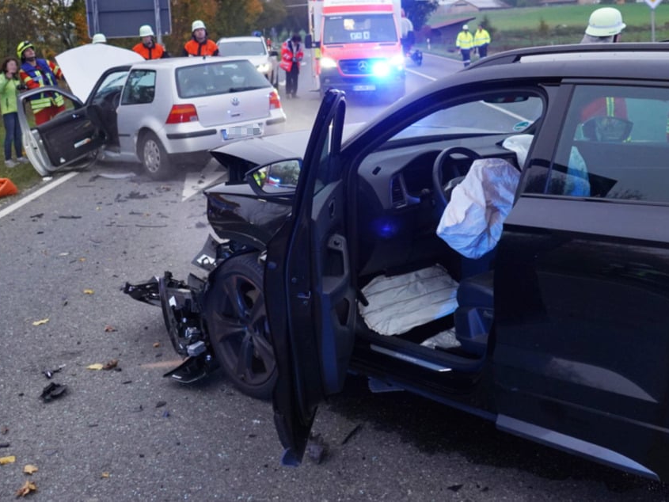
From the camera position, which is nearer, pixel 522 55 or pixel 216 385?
pixel 522 55

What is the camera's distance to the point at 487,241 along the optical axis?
3481 millimetres

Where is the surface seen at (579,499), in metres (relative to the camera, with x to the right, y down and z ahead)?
(0.99, 1.00, 3.23)

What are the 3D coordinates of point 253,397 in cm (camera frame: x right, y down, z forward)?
(-42, 77, 420)

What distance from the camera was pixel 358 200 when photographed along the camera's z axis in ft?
12.8

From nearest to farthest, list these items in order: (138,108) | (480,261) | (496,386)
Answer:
(496,386) < (480,261) < (138,108)

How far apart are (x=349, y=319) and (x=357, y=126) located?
1522mm

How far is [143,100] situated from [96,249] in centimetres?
429

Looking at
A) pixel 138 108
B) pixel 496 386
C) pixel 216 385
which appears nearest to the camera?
pixel 496 386

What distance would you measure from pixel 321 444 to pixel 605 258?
5.34ft

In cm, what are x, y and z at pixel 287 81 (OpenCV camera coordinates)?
(-135, -491, 2319)

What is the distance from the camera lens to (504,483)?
3.37m

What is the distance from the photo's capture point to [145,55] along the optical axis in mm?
15270

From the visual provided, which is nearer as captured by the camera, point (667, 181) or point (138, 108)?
point (667, 181)

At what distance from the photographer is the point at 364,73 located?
19524mm

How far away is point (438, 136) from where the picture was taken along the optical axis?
15.1 feet

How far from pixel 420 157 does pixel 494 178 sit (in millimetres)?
721

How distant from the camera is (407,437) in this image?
3783mm

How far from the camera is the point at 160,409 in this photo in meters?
4.21

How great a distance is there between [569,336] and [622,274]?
314mm

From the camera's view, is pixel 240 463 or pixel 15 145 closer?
pixel 240 463

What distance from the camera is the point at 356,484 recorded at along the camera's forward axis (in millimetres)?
3429

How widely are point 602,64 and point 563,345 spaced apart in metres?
1.04
